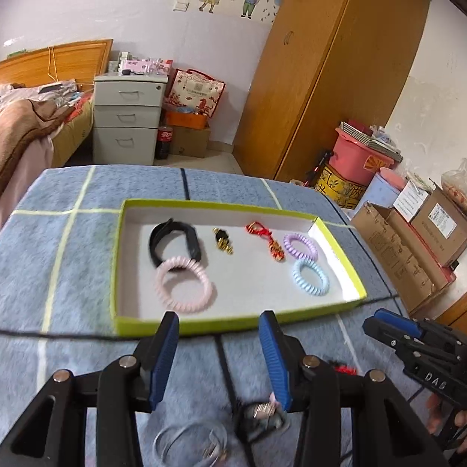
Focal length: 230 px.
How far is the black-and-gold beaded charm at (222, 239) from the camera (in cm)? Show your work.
Actual size: about 3.1 cm
Endpoints: (218, 228), (227, 252)
Apparent size = sqrt((227 - 218)^2 + (252 - 228)^2) = 26 px
Depth = focal length * actual size / apparent size = 230 * 3.1 / 26 = 27.4 cm
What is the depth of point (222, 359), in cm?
18.4
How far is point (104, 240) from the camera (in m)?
0.236
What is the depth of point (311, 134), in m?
0.937
